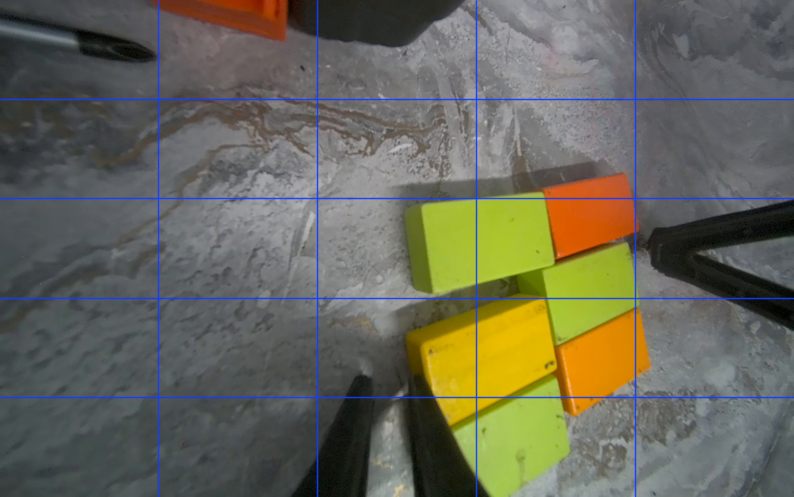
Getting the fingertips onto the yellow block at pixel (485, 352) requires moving 1.3 inches right, 0.3 inches up and 0.4 inches forward.
